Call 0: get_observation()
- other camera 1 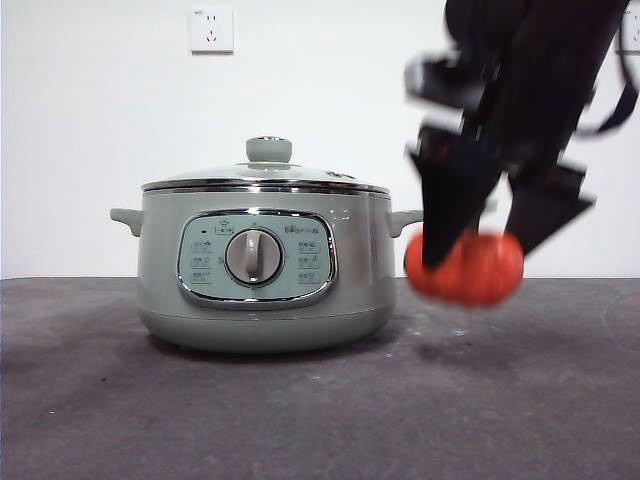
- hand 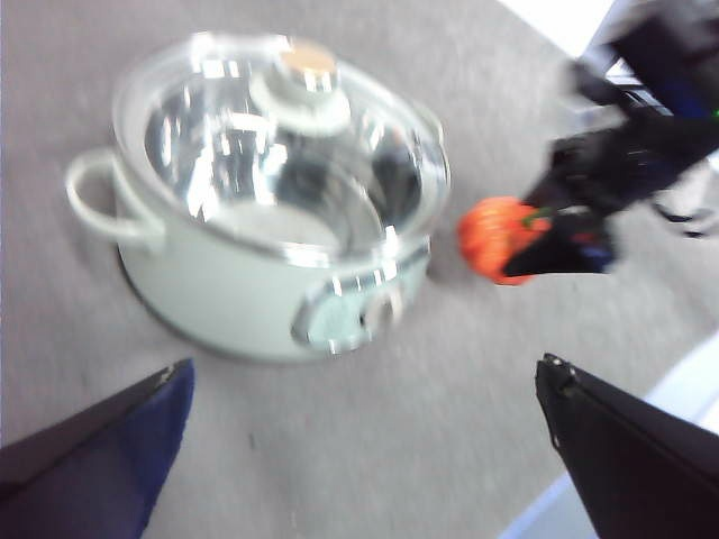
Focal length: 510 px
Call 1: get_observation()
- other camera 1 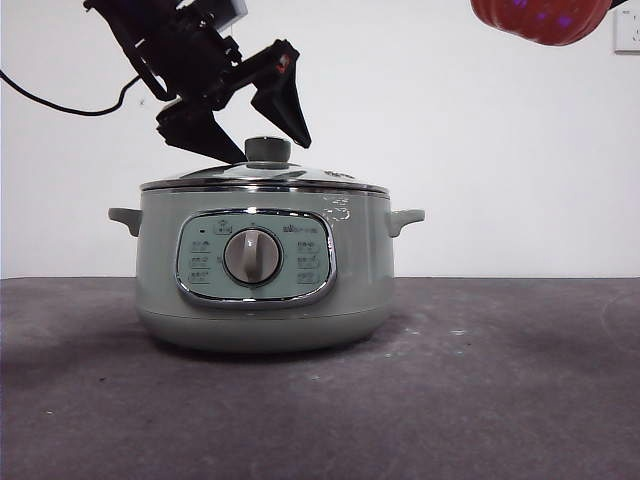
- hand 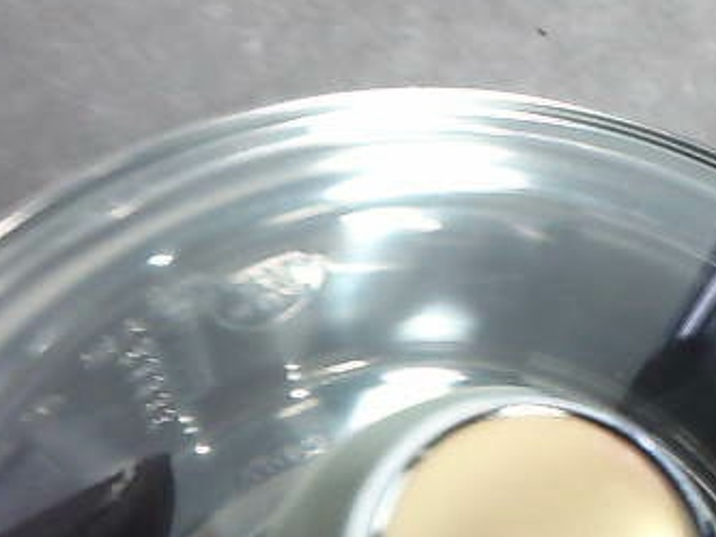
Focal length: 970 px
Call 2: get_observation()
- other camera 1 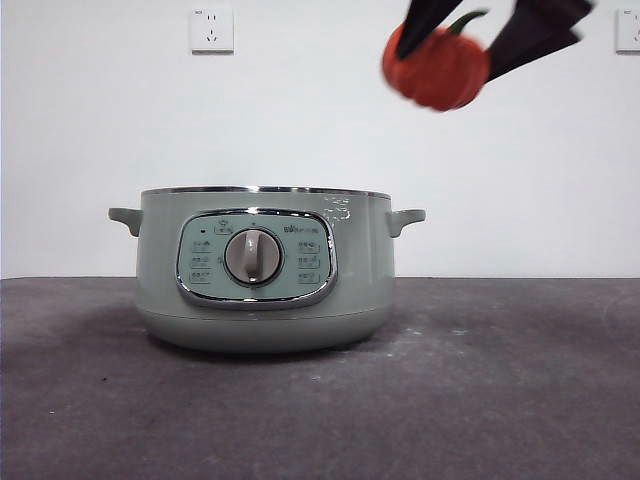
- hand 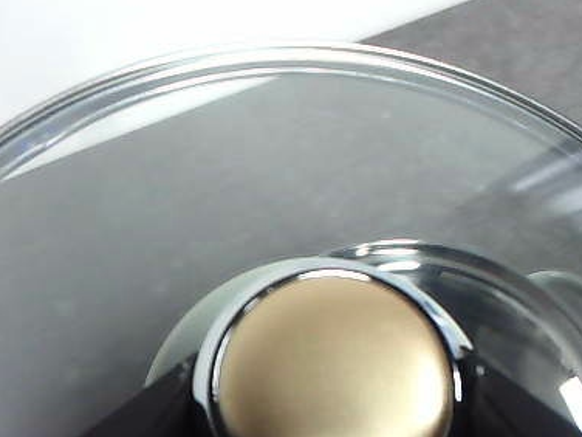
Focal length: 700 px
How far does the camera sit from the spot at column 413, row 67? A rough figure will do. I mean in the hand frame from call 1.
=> I'd estimate 16 inches.
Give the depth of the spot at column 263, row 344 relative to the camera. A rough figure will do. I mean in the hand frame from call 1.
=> I'd estimate 9 inches.
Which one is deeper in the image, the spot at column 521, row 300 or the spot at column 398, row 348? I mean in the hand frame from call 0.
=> The spot at column 521, row 300.
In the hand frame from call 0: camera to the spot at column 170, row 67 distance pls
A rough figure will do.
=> 15 inches or so.
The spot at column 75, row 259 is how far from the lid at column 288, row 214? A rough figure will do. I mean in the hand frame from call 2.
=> roughly 8 inches
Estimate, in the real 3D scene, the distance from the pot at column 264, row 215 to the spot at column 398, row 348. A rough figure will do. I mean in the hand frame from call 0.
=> approx 7 inches
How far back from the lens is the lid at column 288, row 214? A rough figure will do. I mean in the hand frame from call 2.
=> Maybe 26 inches.
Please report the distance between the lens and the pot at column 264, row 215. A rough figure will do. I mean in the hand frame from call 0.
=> Maybe 20 inches.
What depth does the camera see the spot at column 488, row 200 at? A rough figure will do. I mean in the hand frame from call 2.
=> 19 inches from the camera.
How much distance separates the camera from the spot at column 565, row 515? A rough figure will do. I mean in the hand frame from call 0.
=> Maybe 16 inches.
